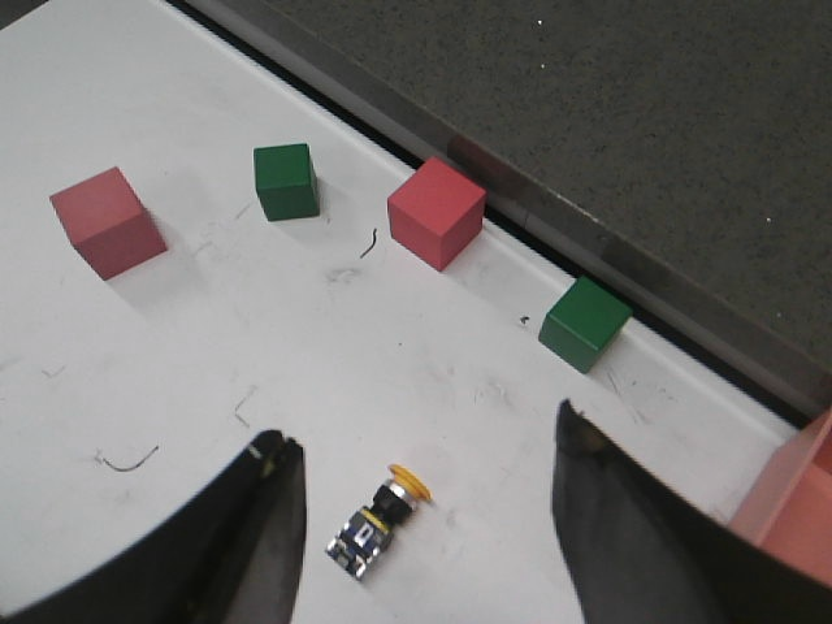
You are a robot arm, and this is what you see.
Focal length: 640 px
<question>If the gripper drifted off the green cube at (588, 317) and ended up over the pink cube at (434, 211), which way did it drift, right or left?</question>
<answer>Left.</answer>
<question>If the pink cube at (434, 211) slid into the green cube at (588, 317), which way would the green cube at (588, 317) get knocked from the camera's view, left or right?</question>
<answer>Right.</answer>
